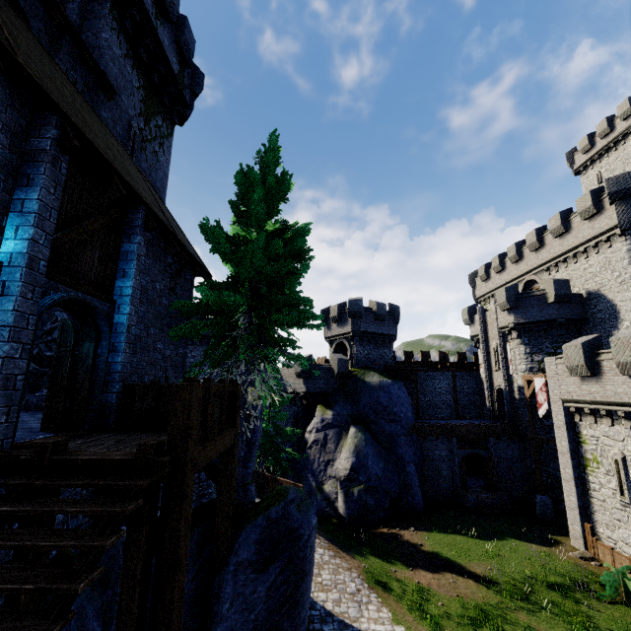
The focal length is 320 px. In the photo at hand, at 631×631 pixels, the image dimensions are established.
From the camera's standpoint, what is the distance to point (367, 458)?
2317 cm

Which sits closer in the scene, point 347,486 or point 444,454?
point 347,486

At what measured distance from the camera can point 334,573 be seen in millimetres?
14906

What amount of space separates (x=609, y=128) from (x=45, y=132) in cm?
5125

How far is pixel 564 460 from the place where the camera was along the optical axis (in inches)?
744

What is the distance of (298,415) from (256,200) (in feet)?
78.8

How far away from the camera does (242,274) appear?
10.7 meters

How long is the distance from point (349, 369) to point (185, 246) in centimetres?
2234

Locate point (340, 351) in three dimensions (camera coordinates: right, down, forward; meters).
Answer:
(2.75, 3.94, 34.50)

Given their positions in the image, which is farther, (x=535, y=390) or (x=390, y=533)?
(x=535, y=390)

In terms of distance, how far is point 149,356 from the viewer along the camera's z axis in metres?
9.93

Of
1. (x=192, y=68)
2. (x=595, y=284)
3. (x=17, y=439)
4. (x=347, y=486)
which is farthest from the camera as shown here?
(x=595, y=284)

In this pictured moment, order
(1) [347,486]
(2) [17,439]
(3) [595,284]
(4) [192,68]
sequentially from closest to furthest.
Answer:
(2) [17,439], (4) [192,68], (1) [347,486], (3) [595,284]

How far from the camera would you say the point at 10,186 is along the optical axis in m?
5.30

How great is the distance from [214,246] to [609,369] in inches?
784

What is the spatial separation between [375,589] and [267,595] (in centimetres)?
1006

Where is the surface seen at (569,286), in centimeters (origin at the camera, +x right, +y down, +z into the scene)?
(2008, -230, 2495)

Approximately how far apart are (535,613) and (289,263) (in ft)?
57.0

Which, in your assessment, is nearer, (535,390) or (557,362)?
(557,362)

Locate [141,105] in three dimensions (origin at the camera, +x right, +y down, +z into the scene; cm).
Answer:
(-817, -988, 1480)

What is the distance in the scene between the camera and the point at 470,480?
27.8 m

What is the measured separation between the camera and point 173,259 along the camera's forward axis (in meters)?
11.5

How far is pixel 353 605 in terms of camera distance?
1317cm
